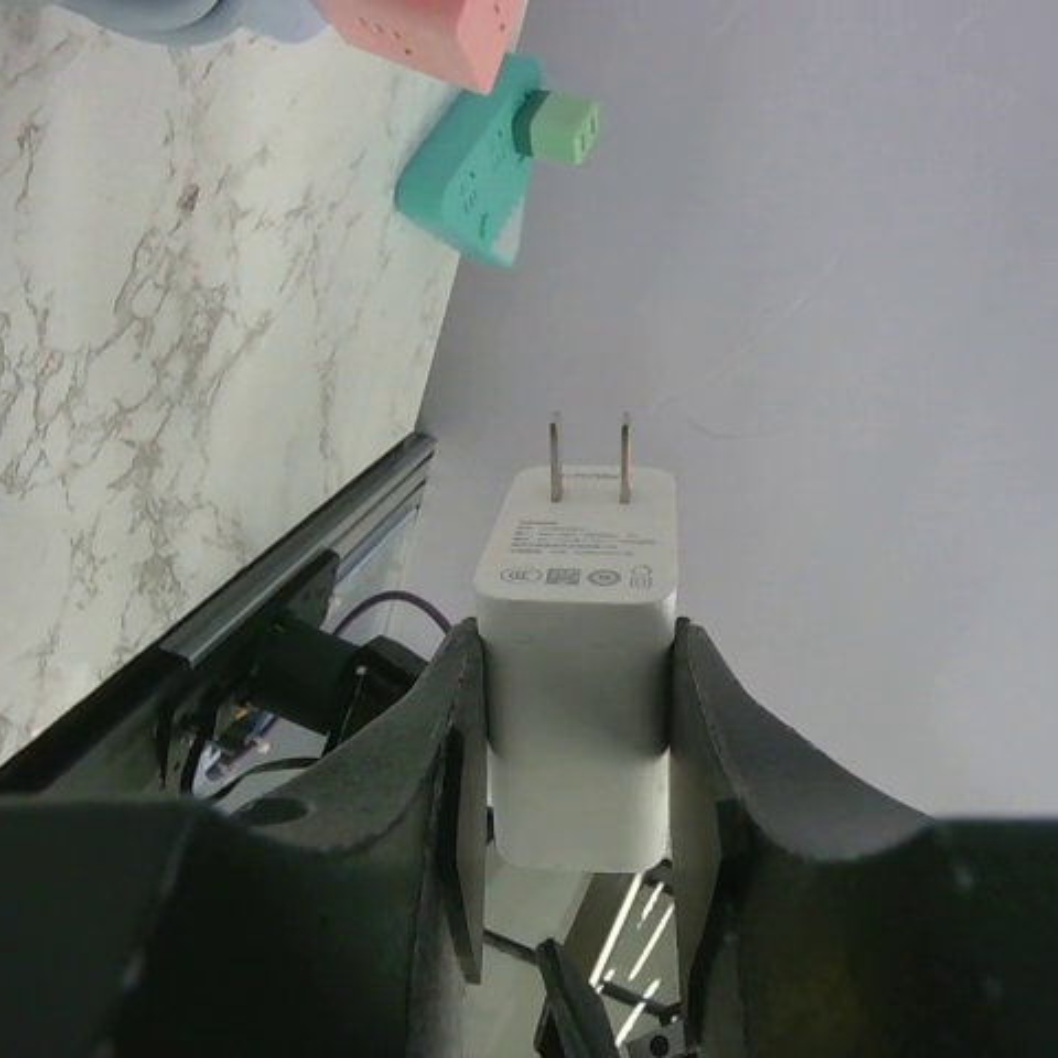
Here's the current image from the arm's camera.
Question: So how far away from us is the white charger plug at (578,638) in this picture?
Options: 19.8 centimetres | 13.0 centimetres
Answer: 13.0 centimetres

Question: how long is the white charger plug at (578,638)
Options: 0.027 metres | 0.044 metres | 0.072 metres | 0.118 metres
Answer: 0.072 metres

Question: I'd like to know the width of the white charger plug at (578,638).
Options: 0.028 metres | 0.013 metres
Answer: 0.028 metres

